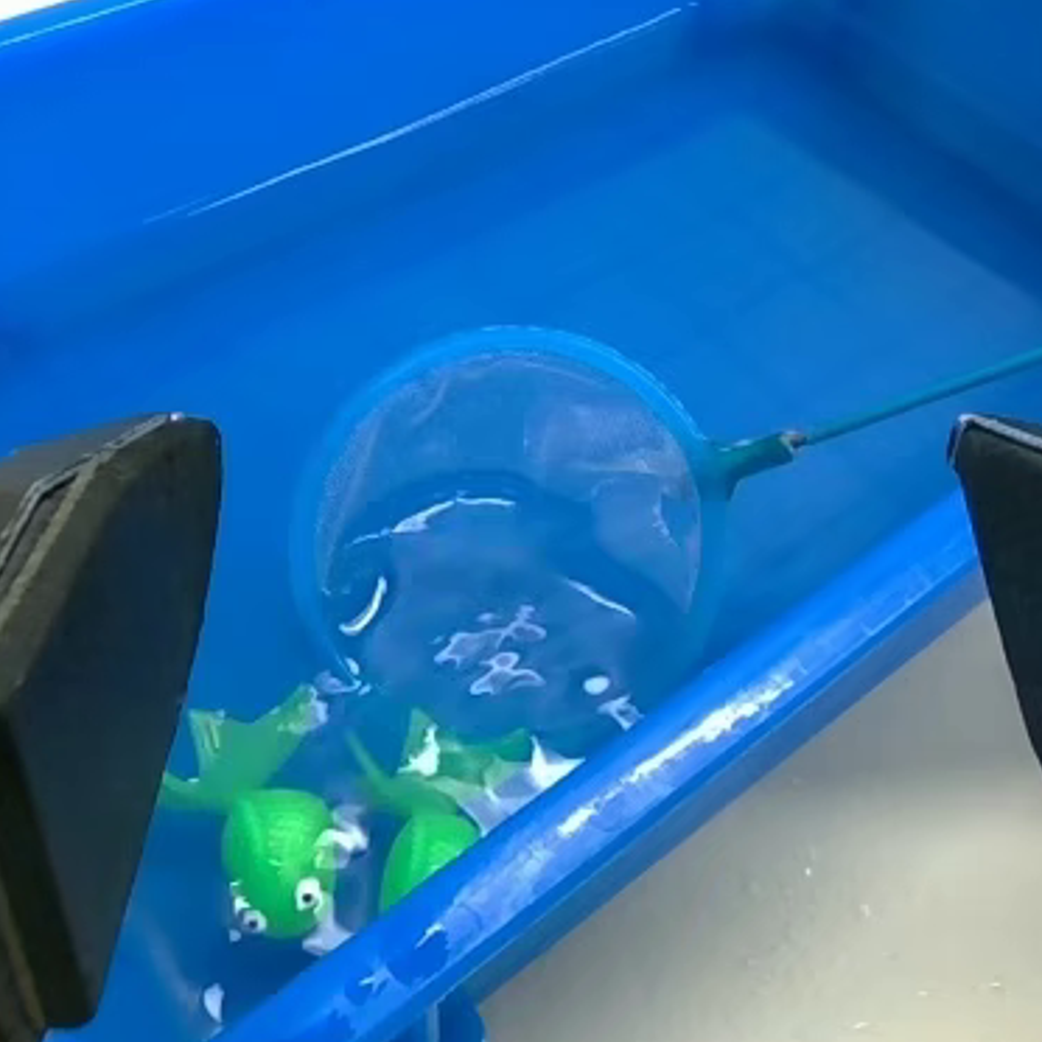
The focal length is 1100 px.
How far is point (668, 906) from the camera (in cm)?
20.0
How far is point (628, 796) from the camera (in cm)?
13.3
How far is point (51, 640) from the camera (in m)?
0.06
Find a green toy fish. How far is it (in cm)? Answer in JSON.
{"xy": [278, 841], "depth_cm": 16.8}
